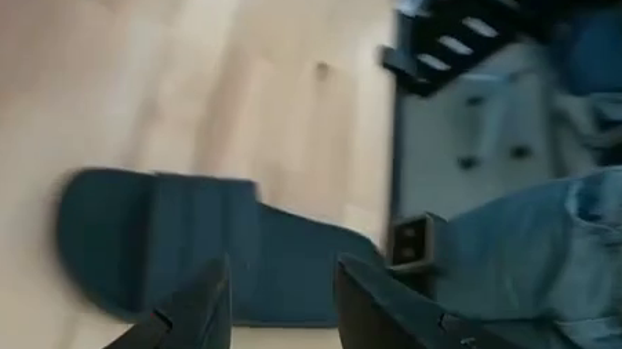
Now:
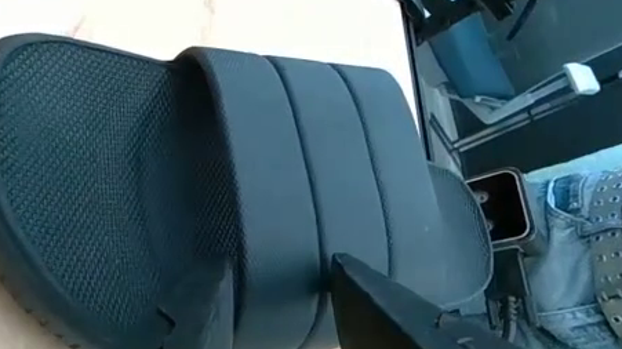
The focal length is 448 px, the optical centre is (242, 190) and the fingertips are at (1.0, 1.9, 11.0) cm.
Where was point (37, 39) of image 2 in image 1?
[95, 169]
